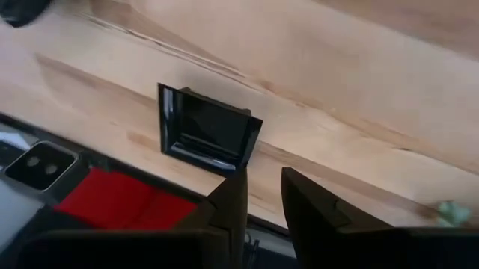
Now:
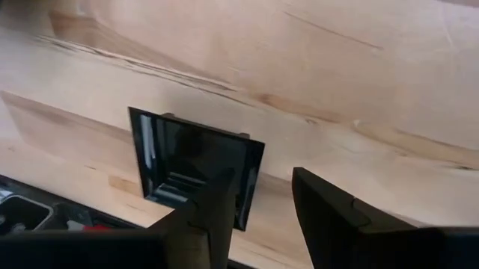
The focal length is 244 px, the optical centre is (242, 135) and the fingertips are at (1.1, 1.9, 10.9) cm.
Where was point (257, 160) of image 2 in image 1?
[256, 131]
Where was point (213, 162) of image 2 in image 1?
[221, 129]
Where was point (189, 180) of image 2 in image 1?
[199, 141]
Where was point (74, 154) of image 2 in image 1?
[99, 111]
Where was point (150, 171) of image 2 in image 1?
[168, 132]
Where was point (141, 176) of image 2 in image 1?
[161, 136]
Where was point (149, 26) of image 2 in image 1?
[178, 18]
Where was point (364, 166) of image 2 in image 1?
[334, 141]
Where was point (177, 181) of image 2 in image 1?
[189, 141]
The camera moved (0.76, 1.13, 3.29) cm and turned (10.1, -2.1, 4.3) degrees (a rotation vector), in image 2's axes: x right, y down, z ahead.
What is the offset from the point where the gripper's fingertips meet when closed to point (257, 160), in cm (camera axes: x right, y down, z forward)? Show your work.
Match in image 1: (256, 131)
Lens distortion: small
Corrected for the turn = (256, 131) rotated by (-10.1, 2.1, -4.3) degrees = (267, 173)
Parallax in y = 173 - 160 = 13 px
Pixels from centre = 173 - 135 = 38 px
Depth = (focal length · move down - pixels from centre · move ahead) / parallax = (244 · 1.13 - 38 · 3.29) / 13 = (275.72 - 125.02) / 13 = 150.7 / 13 = 11.6 cm
Right of the camera = (x - centre x) · depth / focal length = (257 - 242) · 11.6 / 244 = 0.7 cm
Down from the camera = (y - centre y) · depth / focal length = (160 - 135) · 11.6 / 244 = 1.2 cm
From the fingertips = (right, down, depth) - fingertips = (0.7, 1.2, 11.6) - (1.1, 1.9, 10.9) = (-0.4, -0.7, 0.7) cm
Between the fingers? maybe
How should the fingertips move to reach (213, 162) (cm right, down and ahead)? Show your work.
Match in image 1: (221, 129)
Lens distortion: small
Corrected for the turn = (221, 129) rotated by (-10.1, 2.1, -4.3) degrees = (231, 174)
Parallax in x = 231 - 213 = 18 px
Pixels from centre = 231 - 242 = -11 px
Depth = (focal length · move right - pixels from centre · move ahead) / parallax = (244 · 0.76 - (-11) · 3.29) / 18 = (185.44 - (-36.19)) / 18 = 221.63 / 18 = 12.3 cm
Right of the camera = (x - centre x) · depth / focal length = (213 - 242) · 12.3 / 244 = -1.5 cm
Down from the camera = (y - centre y) · depth / focal length = (162 - 135) · 12.3 / 244 = 1.4 cm
From the fingertips = (right, down, depth) - fingertips = (-1.5, 1.4, 12.3) - (1.1, 1.9, 10.9) = (-2.6, -0.5, 1.4) cm
Between the fingers? maybe
